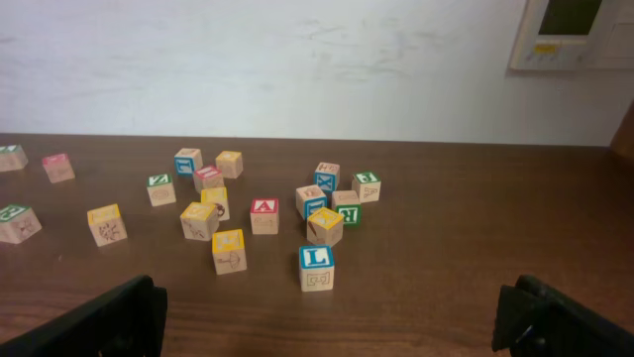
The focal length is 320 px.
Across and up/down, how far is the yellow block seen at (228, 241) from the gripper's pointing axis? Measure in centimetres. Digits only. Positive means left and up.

(9, -12)

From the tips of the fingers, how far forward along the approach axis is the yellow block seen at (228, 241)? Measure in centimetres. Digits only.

19

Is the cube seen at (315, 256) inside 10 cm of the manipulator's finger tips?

No.

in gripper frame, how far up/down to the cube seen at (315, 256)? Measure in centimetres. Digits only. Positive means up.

-12

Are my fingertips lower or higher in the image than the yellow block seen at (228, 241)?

Lower.

